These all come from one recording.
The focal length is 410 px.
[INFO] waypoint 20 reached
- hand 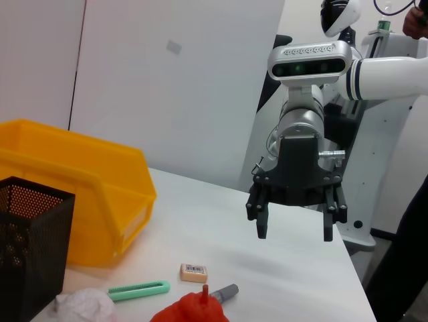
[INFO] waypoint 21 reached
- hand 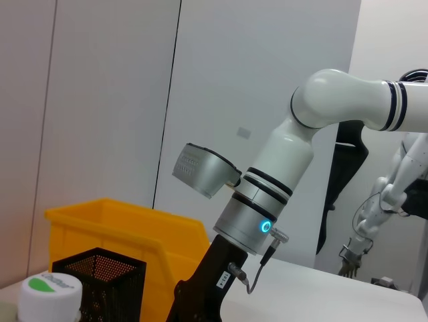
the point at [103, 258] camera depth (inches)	18.9
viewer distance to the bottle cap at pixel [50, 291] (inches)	8.2
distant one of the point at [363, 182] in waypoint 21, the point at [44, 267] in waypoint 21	point at [363, 182] in waypoint 21
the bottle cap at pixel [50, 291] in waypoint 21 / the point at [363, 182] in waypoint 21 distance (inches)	99.0
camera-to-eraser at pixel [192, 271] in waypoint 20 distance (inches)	19.5
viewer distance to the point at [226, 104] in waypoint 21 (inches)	36.7
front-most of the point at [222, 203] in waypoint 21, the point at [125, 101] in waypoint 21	point at [125, 101] in waypoint 21
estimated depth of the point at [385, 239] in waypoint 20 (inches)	111.1
